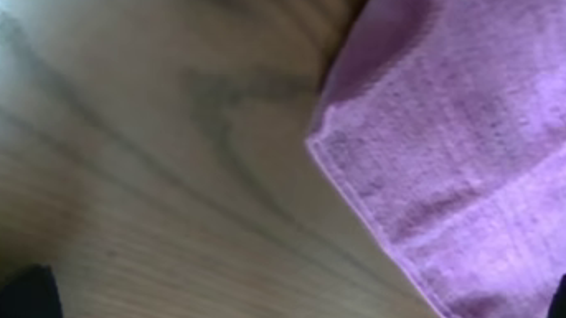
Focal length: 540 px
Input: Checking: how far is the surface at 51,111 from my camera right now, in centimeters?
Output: Depth: 18.6cm.
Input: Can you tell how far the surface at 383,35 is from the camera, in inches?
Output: I'd estimate 7.3in.
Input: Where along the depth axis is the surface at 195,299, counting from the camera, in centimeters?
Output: It's about 27.3cm away.
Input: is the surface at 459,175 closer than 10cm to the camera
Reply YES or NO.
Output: NO
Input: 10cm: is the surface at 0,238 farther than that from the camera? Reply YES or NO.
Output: YES
